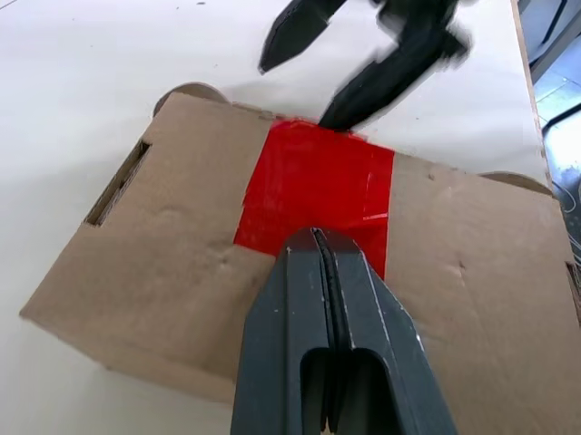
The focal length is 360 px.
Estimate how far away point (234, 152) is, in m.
0.118
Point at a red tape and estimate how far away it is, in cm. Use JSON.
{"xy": [318, 182], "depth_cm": 11.5}
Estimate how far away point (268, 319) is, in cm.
6.3
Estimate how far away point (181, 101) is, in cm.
13.1
